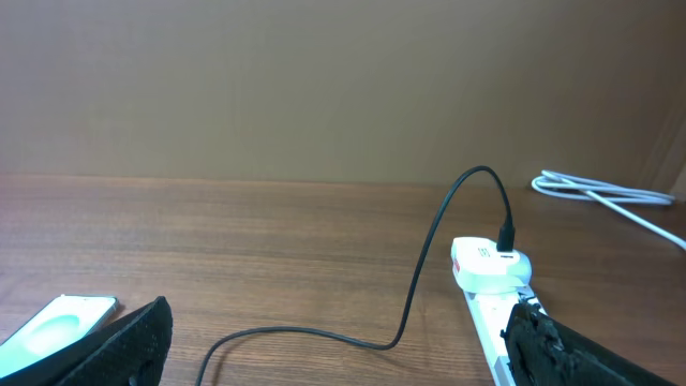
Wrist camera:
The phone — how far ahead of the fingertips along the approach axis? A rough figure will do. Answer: It's 180 mm.
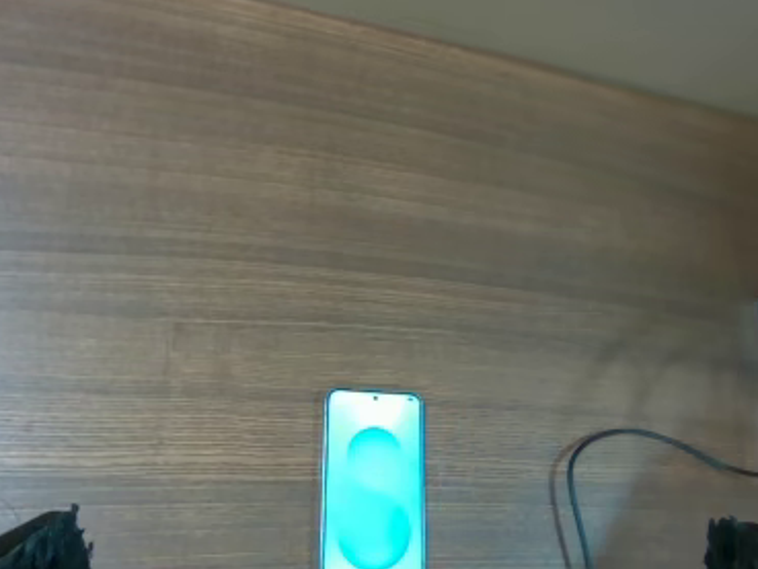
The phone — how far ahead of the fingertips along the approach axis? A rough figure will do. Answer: It's 300 mm.
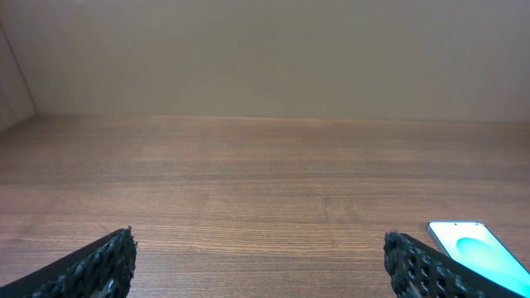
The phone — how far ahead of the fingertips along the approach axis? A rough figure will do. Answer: It's 155 mm.
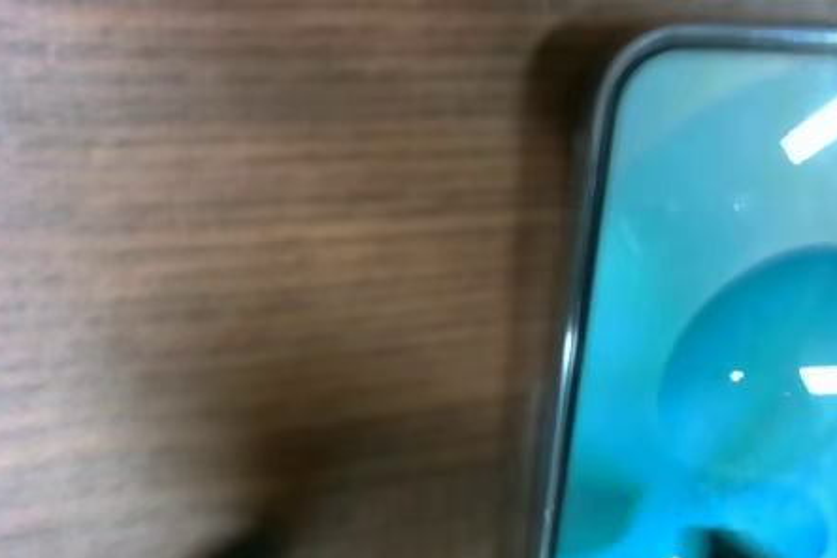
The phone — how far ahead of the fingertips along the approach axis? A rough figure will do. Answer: It's 12 mm.
